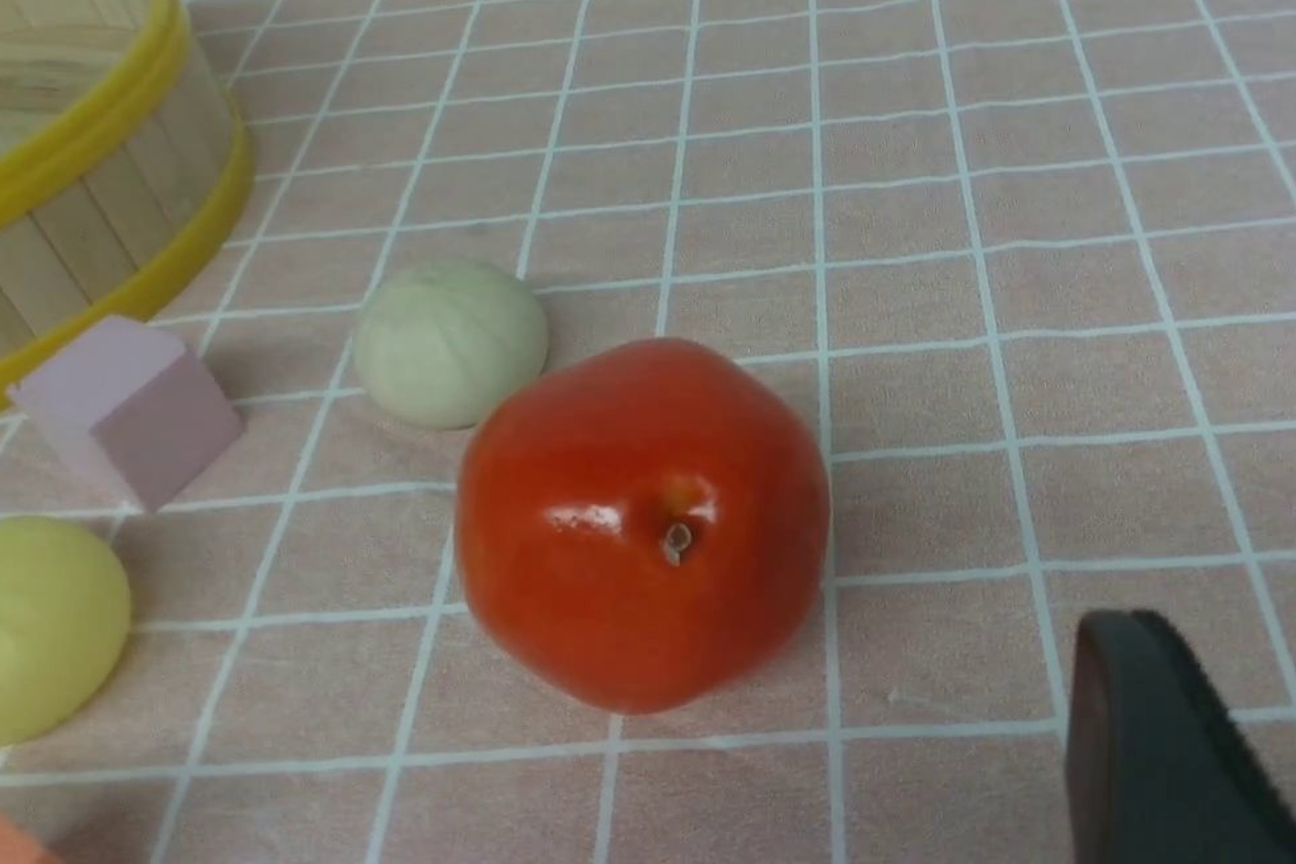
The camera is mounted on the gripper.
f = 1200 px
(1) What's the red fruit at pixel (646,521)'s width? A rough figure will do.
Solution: I'd put it at 0.08 m.
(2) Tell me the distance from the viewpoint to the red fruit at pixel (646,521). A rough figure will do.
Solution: The red fruit at pixel (646,521) sits about 0.23 m away.
